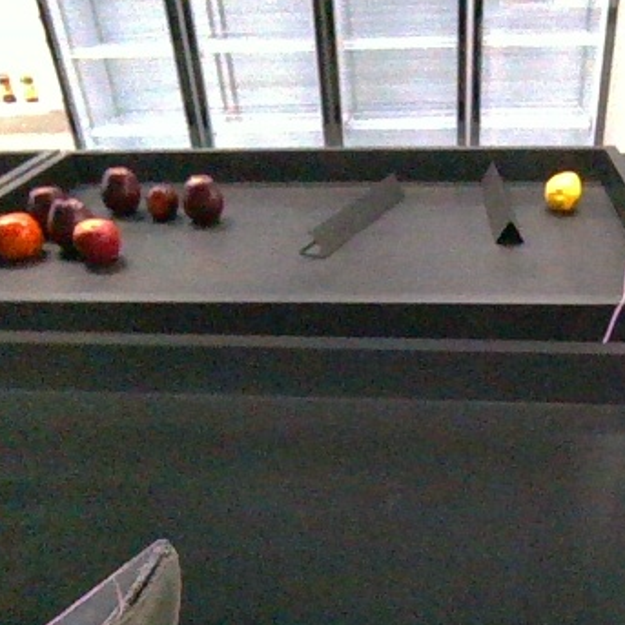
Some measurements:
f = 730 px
Is the red apple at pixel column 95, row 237 narrow enough to be grasped by fingers that can open only to 6.3 inches? (Y/N)
Y
To sit in the horizontal centre of the image, should the red apple move right or left?
right
